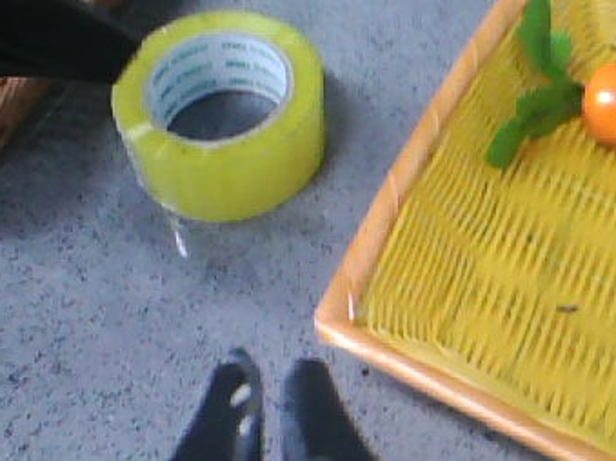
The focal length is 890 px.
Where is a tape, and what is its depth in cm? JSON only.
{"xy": [208, 53], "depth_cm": 50.1}
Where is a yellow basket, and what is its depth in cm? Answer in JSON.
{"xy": [591, 298], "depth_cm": 41.0}
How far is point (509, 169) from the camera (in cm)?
45.0
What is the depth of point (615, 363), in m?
0.39
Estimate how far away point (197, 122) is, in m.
0.51
